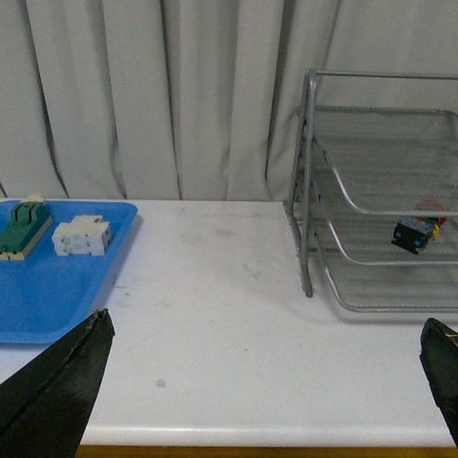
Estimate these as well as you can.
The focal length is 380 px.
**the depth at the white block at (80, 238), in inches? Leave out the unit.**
22.3

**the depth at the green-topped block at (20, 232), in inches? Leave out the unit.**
22.9

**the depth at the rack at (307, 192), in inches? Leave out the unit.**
20.2

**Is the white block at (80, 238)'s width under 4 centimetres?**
no

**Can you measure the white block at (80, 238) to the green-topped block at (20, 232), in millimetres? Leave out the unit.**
101

